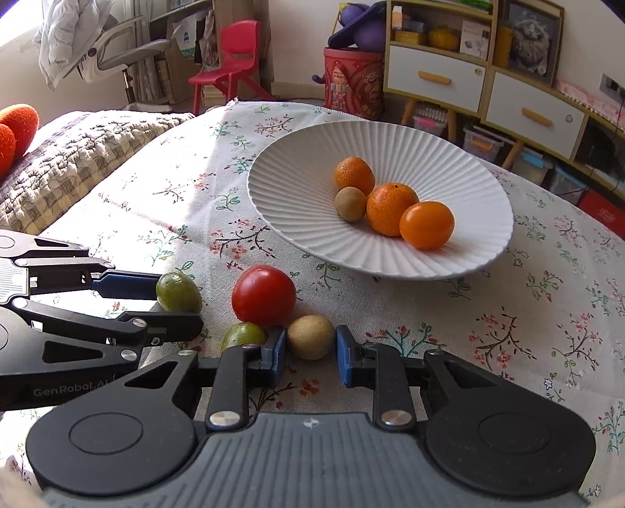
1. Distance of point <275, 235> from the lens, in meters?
0.223 m
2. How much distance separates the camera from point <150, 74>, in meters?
1.442 m
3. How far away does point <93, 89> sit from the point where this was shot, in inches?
44.4 in
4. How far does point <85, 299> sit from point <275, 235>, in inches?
6.7 in
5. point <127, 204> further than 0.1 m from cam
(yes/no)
yes
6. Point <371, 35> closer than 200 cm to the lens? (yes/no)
yes
